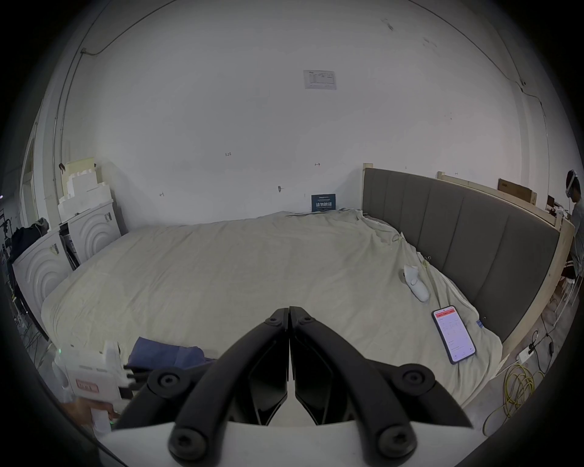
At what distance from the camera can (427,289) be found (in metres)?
0.38

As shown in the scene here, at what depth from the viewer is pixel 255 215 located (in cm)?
124.5

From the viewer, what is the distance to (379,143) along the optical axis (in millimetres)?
1062

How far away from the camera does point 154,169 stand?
3.444 feet

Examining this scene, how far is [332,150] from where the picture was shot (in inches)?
42.78

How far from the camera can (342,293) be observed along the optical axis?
1.497 ft

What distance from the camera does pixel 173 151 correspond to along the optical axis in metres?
1.01

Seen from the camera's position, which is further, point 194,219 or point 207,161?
point 194,219

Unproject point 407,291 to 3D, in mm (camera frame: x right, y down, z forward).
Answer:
(338, 170, 418)

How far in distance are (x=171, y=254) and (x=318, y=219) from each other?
836 millimetres

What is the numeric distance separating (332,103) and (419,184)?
0.84 meters

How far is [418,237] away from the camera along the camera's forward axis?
0.55 m

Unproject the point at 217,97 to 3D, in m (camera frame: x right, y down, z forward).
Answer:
(-0.519, -0.955, 0.884)

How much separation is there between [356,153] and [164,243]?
1396mm

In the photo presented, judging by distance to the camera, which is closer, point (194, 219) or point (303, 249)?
point (303, 249)

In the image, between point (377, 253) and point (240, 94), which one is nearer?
point (377, 253)

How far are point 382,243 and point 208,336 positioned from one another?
0.69m

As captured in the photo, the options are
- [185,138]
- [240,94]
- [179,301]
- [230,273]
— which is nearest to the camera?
[179,301]

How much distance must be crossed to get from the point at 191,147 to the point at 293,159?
75.3 centimetres

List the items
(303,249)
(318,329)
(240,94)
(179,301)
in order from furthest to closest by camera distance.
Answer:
(240,94) > (303,249) > (179,301) > (318,329)

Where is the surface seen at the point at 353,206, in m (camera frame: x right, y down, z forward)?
(0.467, -0.206, 1.251)

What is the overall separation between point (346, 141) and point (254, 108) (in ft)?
2.21

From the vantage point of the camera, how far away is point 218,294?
0.48 metres
